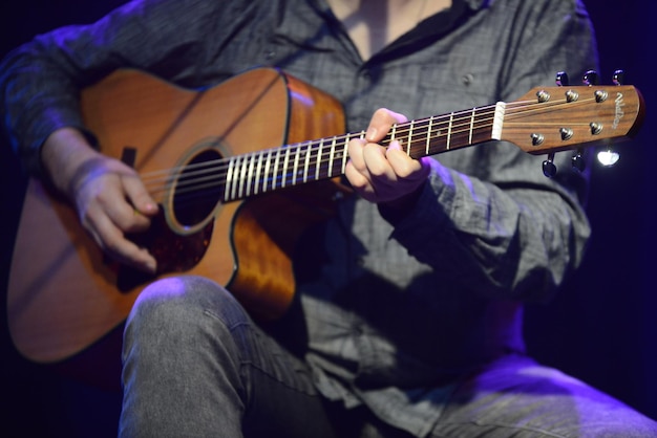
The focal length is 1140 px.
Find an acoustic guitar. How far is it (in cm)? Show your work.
Location: (244, 189)
Edges: (13, 257), (632, 89)
Apparent size = sqrt((632 - 13)**2 + (257 - 89)**2) = 641 px
Actual size ~ 104.7 cm
Depth = focal length * actual size / apparent size = 1140 * 104.7 / 641 = 186.2 cm
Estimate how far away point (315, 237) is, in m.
1.911
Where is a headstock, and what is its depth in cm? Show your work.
Location: (573, 117)
Edges: (502, 132), (643, 103)
Apparent size = sqrt((643 - 502)**2 + (132 - 103)**2) = 144 px
Actual size ~ 18.6 cm
Depth = focal length * actual size / apparent size = 1140 * 18.6 / 144 = 147.2 cm
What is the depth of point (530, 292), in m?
1.727
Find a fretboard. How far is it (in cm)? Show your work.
Location: (337, 156)
Edges: (224, 181), (503, 112)
Apparent size = sqrt((503 - 224)**2 + (181 - 112)**2) = 287 px
Actual size ~ 42.1 cm
Depth = focal length * actual size / apparent size = 1140 * 42.1 / 287 = 167.2 cm
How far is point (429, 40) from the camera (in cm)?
192.1
